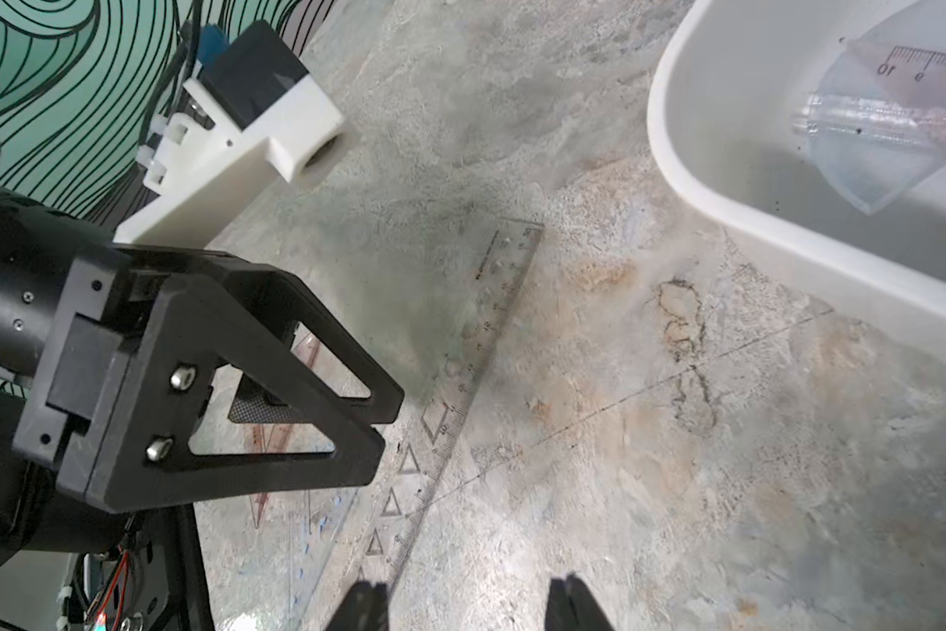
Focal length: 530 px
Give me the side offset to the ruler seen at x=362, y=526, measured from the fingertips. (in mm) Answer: left 47 mm
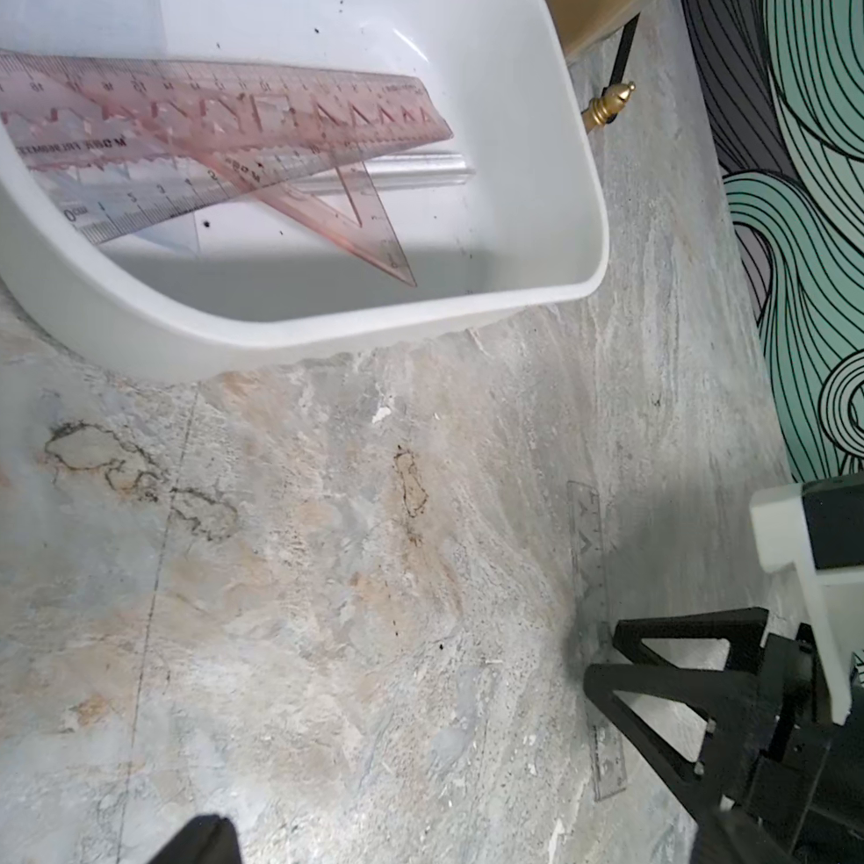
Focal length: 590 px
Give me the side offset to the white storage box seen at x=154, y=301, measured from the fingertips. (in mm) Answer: left 66 mm
